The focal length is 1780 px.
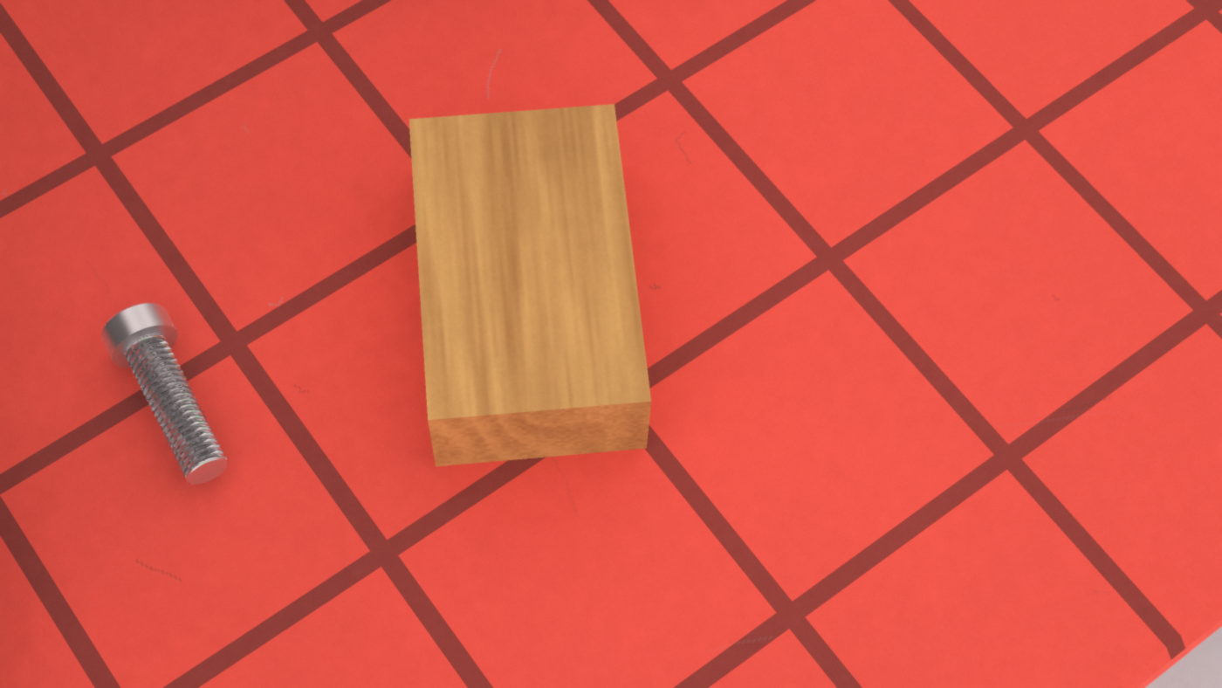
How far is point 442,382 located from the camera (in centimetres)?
30.3

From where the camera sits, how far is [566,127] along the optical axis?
32.7 centimetres

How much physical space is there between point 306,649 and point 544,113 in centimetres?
10.5

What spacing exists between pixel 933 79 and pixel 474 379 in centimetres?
11.9

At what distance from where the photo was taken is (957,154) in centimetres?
35.0

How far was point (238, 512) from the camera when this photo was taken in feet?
1.027

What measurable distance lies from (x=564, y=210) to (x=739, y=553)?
68mm

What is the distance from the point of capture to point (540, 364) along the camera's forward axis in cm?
30.5

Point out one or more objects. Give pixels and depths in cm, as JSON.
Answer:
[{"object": "block", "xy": [527, 286], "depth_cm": 31.2}]

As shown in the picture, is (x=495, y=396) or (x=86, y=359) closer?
(x=495, y=396)

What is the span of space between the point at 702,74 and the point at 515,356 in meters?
0.084

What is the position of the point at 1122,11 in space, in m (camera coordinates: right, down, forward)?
(0.105, -0.068, 0.367)

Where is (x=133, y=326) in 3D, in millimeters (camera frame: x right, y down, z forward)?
(-84, -3, 315)

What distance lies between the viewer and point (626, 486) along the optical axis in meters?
0.317

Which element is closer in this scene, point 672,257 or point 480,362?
point 480,362

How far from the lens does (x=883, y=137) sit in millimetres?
352

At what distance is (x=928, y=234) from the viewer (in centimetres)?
34.2
